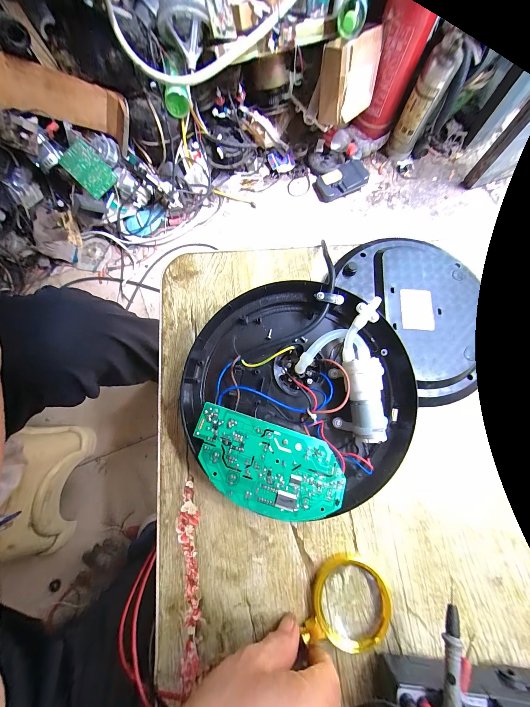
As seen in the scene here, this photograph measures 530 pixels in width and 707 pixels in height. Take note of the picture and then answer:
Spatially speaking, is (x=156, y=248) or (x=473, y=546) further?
(x=156, y=248)

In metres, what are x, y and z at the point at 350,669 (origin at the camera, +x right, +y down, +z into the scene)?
(0.076, 0.279, 0.232)

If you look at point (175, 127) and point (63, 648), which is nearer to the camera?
point (63, 648)

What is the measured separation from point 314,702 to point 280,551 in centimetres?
9.9

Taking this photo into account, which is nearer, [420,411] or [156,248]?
[420,411]

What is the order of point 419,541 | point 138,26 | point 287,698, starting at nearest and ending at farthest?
1. point 287,698
2. point 419,541
3. point 138,26

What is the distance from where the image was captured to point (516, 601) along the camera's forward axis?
0.25m

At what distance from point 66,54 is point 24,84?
13.6cm

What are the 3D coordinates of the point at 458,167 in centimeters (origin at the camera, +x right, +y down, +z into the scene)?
(74.1, -71.2, 100.4)

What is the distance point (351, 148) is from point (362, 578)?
1.16 meters

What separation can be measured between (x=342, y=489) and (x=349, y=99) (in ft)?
3.29

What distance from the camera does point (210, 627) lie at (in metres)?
0.24

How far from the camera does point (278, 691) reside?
0.524ft

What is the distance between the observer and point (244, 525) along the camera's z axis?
26.0 centimetres

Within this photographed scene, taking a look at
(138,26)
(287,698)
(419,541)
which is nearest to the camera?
(287,698)

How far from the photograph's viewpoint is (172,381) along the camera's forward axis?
295mm

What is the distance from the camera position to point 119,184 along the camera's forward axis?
805mm

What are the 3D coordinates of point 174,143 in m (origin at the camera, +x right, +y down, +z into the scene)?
(-0.282, -0.655, 0.821)

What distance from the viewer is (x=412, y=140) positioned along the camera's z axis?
922 mm

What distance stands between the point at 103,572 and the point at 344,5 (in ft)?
5.23

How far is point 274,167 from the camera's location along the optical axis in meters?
0.94

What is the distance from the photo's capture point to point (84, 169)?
2.474 feet

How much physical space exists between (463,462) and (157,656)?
0.35 metres
